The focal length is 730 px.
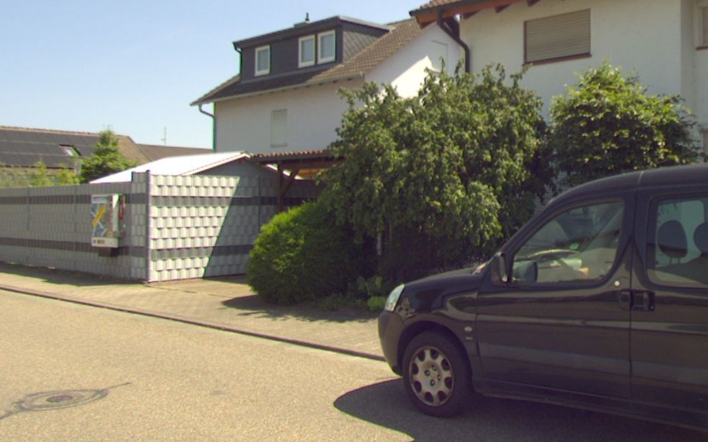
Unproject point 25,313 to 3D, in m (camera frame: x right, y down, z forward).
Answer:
(-4.76, 1.30, 11.47)

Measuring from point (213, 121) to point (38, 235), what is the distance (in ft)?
44.7

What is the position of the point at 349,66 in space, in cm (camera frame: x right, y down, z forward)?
(-9, -533, 2581)

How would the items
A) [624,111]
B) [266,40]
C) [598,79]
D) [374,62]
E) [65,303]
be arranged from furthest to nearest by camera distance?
1. [266,40]
2. [374,62]
3. [65,303]
4. [598,79]
5. [624,111]

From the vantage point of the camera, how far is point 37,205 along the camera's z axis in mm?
18138

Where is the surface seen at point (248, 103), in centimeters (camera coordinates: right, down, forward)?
(-406, -456, 2934)

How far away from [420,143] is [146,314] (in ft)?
15.1

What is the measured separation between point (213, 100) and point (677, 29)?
864 inches

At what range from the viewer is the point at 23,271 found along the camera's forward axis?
724 inches

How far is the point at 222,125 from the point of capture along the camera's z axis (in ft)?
101

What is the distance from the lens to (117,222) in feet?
48.3

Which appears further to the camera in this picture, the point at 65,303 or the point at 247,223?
the point at 247,223

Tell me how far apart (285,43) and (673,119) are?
21.2 metres

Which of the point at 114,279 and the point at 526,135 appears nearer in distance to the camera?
the point at 526,135

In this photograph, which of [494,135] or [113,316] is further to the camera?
[113,316]

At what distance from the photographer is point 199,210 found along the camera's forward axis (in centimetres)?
1511

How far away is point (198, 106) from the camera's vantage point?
1204 inches

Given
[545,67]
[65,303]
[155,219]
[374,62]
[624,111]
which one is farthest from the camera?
[374,62]

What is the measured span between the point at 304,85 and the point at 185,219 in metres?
12.1

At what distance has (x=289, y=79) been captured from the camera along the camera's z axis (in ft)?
91.8

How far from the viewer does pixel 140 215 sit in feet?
47.8

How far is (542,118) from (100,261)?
955cm

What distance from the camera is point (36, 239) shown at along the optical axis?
1813 cm
